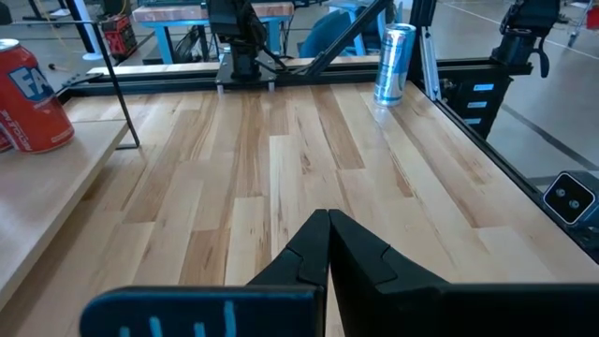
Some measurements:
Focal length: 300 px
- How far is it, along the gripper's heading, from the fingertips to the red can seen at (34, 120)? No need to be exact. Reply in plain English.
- Around 0.25 m to go.
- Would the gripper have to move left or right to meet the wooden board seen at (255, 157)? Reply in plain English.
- The answer is left.
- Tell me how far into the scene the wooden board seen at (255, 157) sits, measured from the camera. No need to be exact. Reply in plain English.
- Somewhere near 0.45 m.
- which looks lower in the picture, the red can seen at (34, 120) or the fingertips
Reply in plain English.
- In the picture, the fingertips appear lower than the red can seen at (34, 120).
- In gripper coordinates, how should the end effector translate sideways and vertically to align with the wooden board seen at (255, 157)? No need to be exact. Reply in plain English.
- Go 0.08 m to the left and 0.08 m down.
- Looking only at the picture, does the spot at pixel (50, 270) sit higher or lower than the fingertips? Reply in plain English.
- The spot at pixel (50, 270) is lower in the picture.
